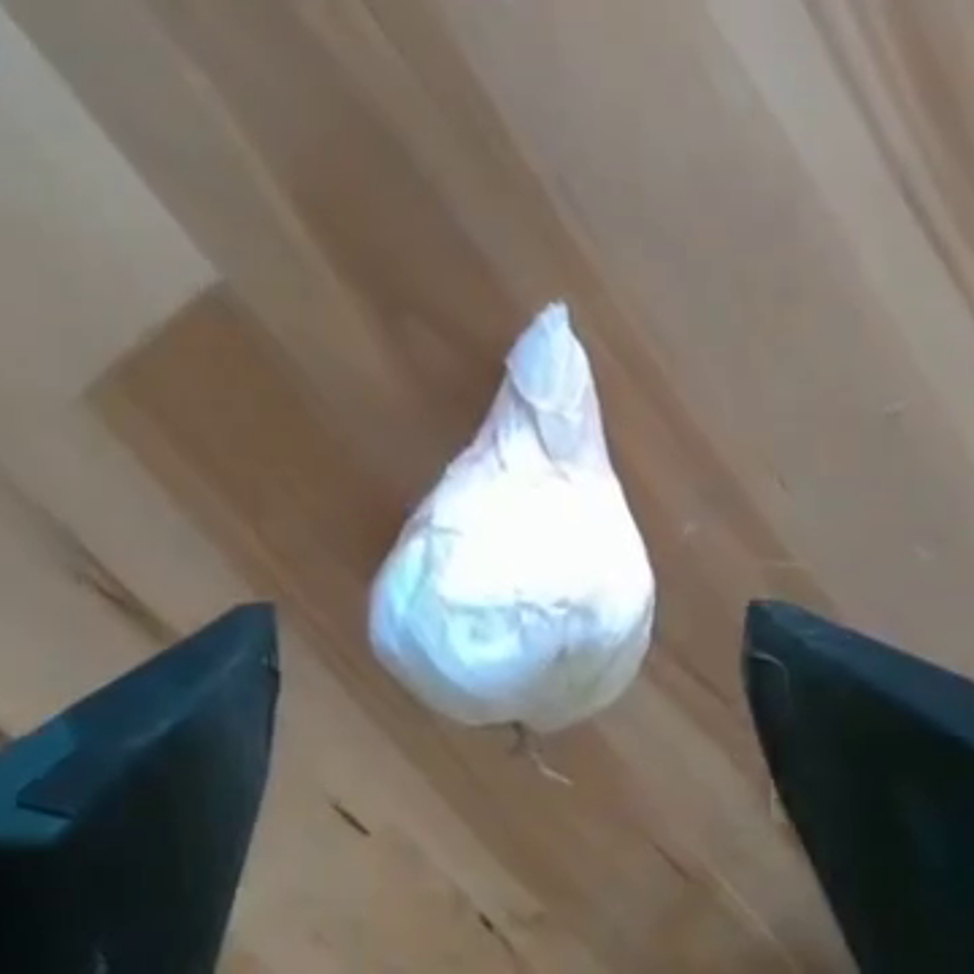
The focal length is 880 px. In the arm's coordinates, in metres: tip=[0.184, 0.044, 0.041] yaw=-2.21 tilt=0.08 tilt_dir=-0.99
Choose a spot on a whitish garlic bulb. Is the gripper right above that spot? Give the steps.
Whitish garlic bulb: at (515, 585)
Where the gripper would land: (517, 591)
Gap right in the image ≈ 0.000 m
Gap up in the image ≈ 0.000 m
Image right, in the arm's axes = (cos(yaw), sin(yaw)) = (cos(-2.21), sin(-2.21)) = (-0.597, -0.803)
Image up, in the arm's axes = (-sin(yaw), cos(yaw)) = (0.803, -0.597)
Move = gap right × image right + gap up × image up = 0.000 × (-0.597, -0.803) + 0.000 × (0.803, -0.597) = (0.000, 0.000) m
Target = tip + move = (0.184, 0.044) + (0.000, 0.000) = (0.184, 0.044) m
Distance to move = √(0.000² + 0.000²) = 0.000 m
Lined up (within 0.02 m)? 0.000 < 0.02, so yes
